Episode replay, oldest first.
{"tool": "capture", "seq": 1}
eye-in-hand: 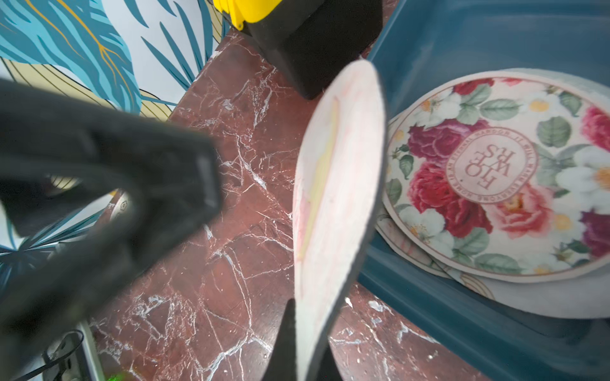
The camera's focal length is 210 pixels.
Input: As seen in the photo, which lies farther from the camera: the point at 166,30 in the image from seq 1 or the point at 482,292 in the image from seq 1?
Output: The point at 166,30 in the image from seq 1
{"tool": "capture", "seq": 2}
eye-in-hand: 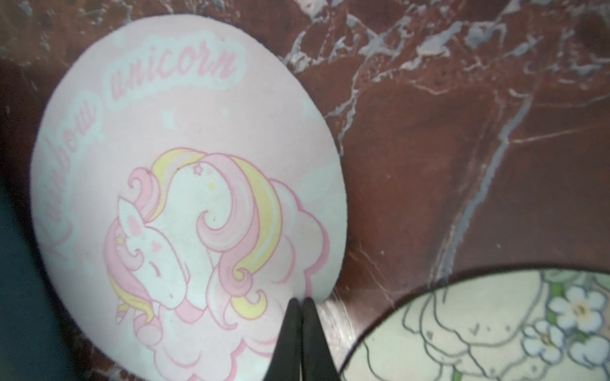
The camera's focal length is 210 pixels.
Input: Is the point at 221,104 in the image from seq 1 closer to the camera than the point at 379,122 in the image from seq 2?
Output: No
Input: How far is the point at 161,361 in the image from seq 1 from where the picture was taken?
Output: Around 27.5 cm
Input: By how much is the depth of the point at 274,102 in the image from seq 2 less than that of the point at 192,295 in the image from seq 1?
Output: 19.3 cm
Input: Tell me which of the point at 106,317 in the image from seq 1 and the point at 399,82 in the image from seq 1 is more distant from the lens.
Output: The point at 106,317 in the image from seq 1
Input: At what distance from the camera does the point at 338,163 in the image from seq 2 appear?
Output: Around 9.4 cm
